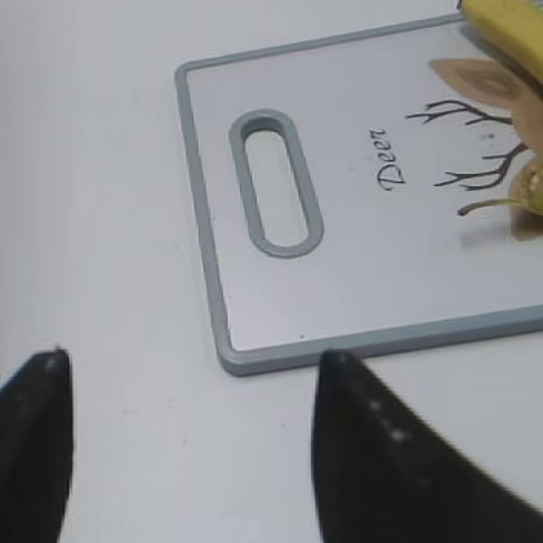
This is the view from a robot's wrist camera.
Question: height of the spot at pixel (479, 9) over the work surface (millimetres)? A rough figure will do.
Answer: 33 mm

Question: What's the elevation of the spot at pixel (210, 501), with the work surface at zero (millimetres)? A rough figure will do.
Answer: 0 mm

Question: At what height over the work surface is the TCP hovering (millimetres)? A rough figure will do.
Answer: 219 mm

